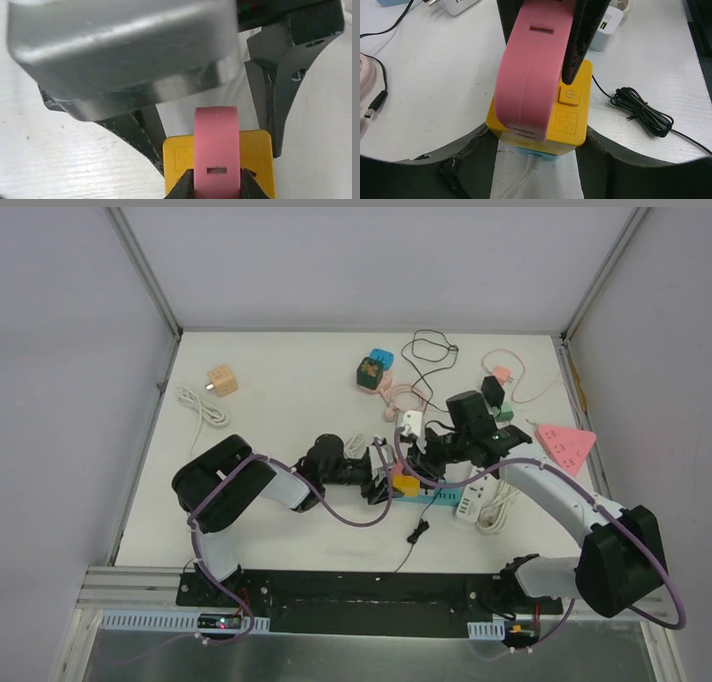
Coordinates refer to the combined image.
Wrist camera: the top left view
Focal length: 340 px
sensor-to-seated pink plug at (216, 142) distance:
4 inches
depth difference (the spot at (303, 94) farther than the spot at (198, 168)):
6 inches
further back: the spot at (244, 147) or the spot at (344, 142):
the spot at (344, 142)
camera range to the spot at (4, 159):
11 inches
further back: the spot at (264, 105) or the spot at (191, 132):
the spot at (191, 132)
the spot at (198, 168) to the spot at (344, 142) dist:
7 inches
